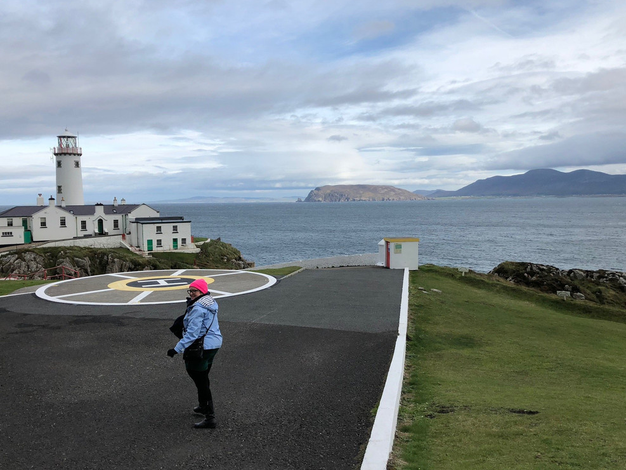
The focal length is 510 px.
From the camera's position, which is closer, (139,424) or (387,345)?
(139,424)

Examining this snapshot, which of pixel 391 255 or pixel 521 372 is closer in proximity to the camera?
pixel 521 372

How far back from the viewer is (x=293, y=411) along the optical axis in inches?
280

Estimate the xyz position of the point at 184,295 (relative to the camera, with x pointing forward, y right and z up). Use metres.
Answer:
(17.01, -4.33, -2.04)

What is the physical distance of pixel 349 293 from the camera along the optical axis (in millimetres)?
17670

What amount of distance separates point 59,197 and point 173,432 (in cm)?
6766

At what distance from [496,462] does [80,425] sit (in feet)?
17.0

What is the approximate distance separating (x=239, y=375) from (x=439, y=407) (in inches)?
133

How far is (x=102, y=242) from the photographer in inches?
2151

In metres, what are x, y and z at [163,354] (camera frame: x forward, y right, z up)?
(9.98, -2.95, -2.35)

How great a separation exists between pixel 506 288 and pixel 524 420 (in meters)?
17.4

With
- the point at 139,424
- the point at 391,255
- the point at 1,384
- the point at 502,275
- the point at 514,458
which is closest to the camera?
the point at 514,458

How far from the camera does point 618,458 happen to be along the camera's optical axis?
5.47 meters

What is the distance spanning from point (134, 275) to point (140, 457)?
17676 millimetres

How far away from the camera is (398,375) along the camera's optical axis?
858cm

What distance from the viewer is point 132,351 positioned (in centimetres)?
1017

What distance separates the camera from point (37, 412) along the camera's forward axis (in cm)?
704

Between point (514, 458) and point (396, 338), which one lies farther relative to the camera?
point (396, 338)

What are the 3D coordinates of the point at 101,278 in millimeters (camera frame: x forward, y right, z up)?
(21223, -8905, -1832)

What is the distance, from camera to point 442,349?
11763 millimetres

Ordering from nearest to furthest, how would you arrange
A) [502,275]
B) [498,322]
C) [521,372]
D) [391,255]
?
1. [521,372]
2. [498,322]
3. [391,255]
4. [502,275]

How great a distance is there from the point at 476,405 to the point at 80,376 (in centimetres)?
648

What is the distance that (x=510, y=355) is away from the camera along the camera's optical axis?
11757mm
